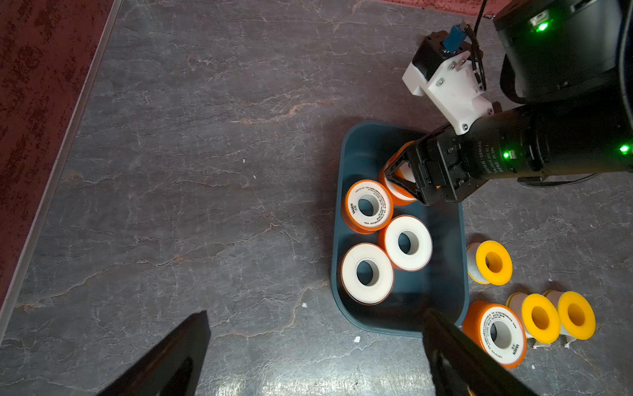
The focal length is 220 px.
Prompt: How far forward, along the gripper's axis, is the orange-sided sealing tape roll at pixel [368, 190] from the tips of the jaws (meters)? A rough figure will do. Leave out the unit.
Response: 0.23

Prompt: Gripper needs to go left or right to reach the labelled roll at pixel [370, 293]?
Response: right

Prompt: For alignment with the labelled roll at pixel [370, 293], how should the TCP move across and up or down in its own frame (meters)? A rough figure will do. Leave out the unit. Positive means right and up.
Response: 0.07, -0.14

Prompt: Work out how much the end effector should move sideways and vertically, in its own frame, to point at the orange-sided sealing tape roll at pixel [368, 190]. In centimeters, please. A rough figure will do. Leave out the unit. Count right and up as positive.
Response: 8, -5

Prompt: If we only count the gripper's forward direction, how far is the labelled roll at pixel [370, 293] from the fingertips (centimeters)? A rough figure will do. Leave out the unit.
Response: 14

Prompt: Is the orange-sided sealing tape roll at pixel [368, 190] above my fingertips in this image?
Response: yes

